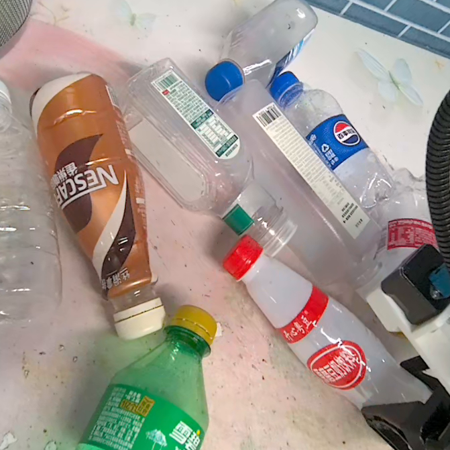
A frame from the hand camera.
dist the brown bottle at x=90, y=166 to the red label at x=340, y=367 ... 21.8 cm
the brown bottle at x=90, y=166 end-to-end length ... 16.3 cm
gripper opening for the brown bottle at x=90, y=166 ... 5.1 cm
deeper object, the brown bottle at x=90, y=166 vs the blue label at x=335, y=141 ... the blue label
